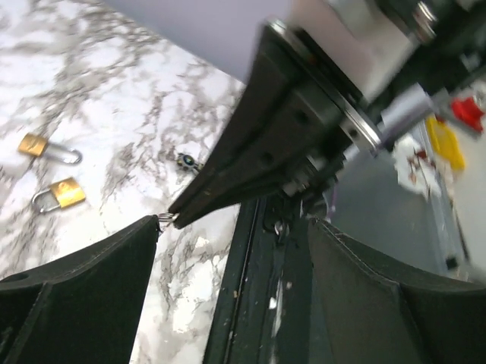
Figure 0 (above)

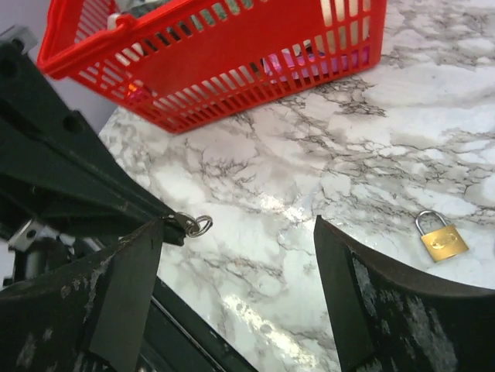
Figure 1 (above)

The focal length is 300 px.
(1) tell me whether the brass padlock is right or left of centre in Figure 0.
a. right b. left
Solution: b.
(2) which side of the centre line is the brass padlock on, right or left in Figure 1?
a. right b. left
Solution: a.
